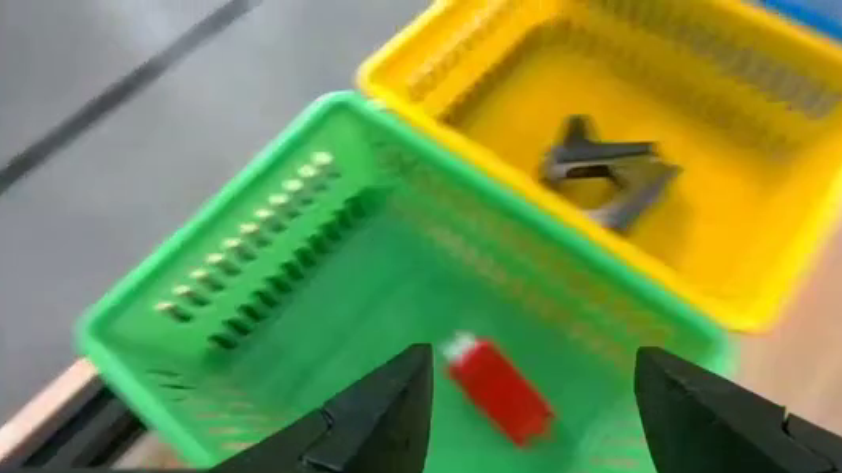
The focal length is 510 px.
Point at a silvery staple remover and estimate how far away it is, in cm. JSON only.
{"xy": [605, 166], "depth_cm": 20.2}
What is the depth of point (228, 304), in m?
0.18
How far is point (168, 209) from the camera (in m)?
0.95
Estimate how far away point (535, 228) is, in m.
0.16
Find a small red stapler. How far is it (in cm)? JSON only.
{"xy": [496, 388], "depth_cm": 17.0}
